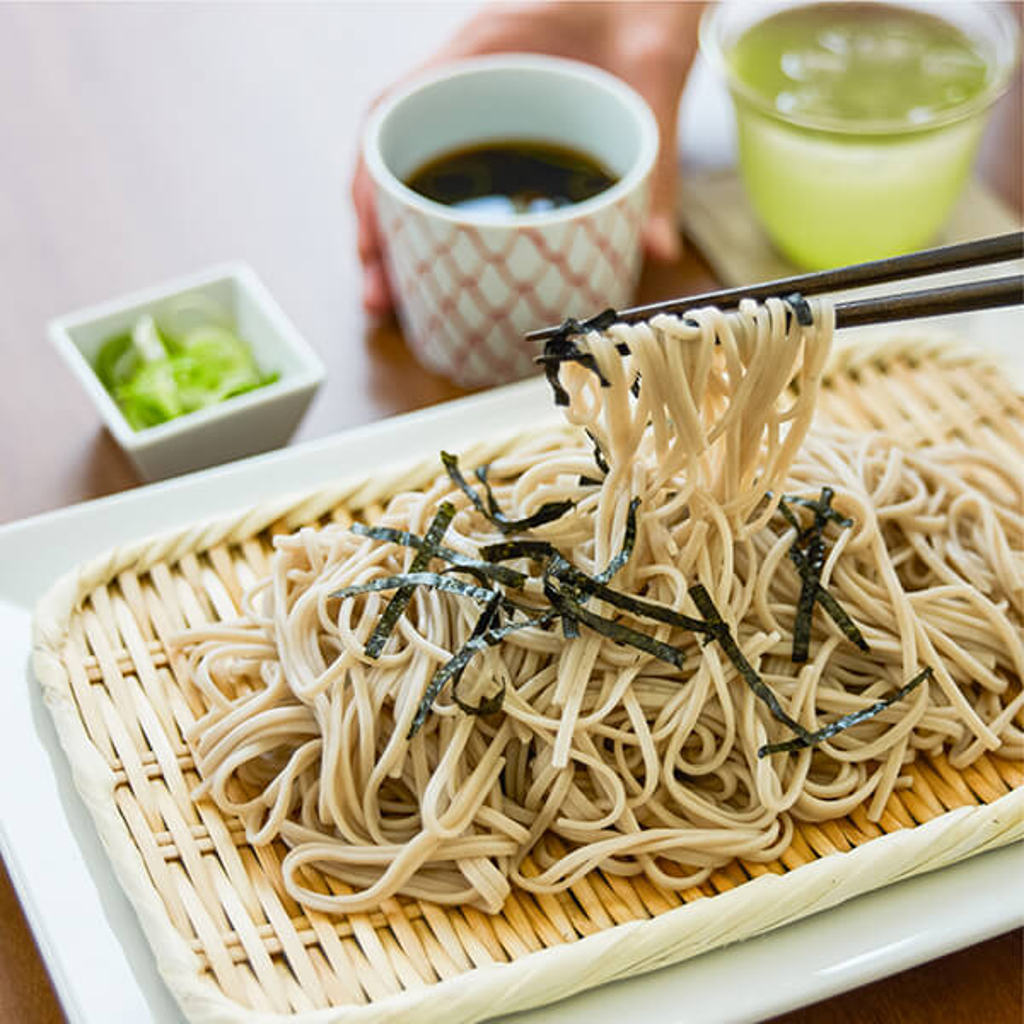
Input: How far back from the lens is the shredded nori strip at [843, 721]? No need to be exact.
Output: 18 inches
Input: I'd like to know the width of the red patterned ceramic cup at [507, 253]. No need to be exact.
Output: 3 inches
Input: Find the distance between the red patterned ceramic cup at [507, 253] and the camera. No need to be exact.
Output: 21 inches
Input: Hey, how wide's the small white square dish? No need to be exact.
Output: 3 inches
